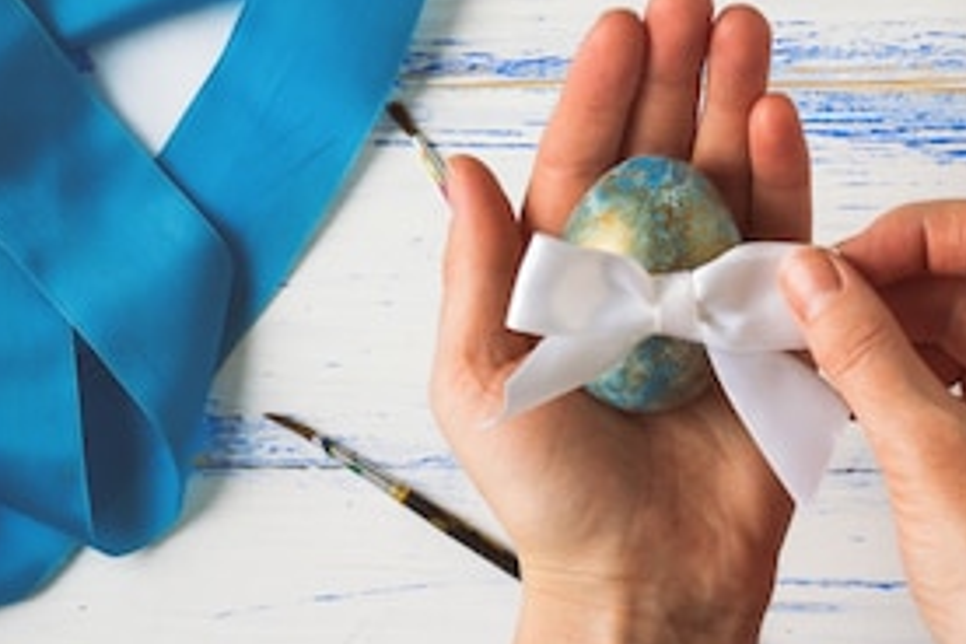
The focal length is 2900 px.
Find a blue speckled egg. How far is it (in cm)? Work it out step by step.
Pixel: (656, 243)
Opposite edges: (652, 155), (656, 411)
Apparent size = sqrt((656 - 652)**2 + (411 - 155)**2) = 256 px
Physical size ~ 5.7 cm
Depth = focal length * physical size / apparent size = 2900 * 5.7 / 256 = 64.6 cm
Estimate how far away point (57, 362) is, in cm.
74.7
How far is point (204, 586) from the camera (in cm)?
74.6
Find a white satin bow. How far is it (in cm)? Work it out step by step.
Pixel: (680, 309)
Opposite edges: (516, 281), (845, 404)
Apparent size = sqrt((845 - 516)**2 + (404 - 281)**2) = 351 px
Physical size ~ 7.5 cm
Depth = focal length * physical size / apparent size = 2900 * 7.5 / 351 = 62.0 cm
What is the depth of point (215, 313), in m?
0.741
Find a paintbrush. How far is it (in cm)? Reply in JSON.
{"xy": [516, 568], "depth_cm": 73.8}
